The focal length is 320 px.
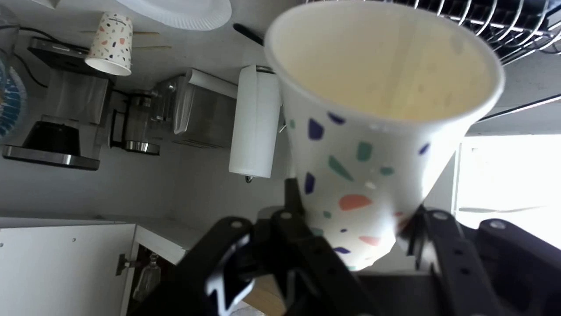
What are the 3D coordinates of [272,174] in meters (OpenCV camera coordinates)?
(-0.032, 0.050, 1.042)

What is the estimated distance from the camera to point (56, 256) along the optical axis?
83.1cm

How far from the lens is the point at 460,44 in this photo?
0.370 feet

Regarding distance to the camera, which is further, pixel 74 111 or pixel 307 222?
pixel 74 111

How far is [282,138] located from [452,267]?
957mm

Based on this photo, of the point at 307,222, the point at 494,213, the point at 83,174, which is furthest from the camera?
the point at 83,174

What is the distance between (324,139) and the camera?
94 millimetres

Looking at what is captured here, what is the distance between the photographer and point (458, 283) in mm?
80

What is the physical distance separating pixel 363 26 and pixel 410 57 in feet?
0.07

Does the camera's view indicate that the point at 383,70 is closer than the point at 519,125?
Yes

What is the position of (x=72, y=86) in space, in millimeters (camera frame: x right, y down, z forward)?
(-681, -237, 1041)

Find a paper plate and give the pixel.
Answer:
(188, 13)

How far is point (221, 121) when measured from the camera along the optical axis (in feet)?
3.51

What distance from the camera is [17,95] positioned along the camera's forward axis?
3.385ft

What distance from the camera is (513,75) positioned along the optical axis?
0.59m

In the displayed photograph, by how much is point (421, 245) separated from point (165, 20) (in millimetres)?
678

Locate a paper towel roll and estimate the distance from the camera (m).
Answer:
[254,127], 0.842 m

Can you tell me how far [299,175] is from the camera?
12.4 cm

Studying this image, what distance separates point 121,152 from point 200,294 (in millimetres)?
1420
